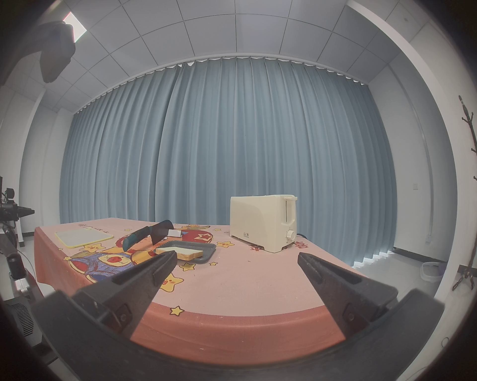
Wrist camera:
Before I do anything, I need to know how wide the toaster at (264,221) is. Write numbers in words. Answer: fifteen centimetres
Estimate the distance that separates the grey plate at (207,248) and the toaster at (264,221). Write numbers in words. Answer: eighteen centimetres
